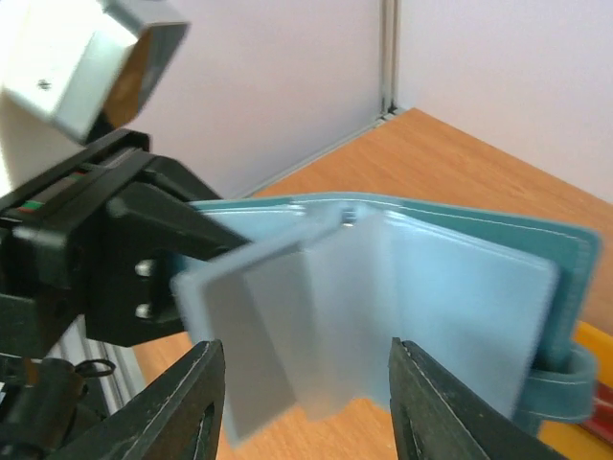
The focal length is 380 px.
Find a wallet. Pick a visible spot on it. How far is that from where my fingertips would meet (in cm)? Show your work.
Where the fingertips would meet: at (306, 360), depth ≈ 9.5 cm
Wallet: at (341, 273), depth ≈ 12.5 cm
Ahead = object depth - fingertip depth = 12.5 - 9.5 = 3.0 cm
Right of the fingertips ≈ 1.2 cm
Down from the fingertips ≈ -1.9 cm
Total distance = √(ahead² + right² + down²) = √(3.0² + 1.2² + (-1.9)²) = 3.7 cm
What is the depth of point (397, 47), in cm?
76.7
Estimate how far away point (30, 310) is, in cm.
11.0
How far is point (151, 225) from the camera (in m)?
0.125
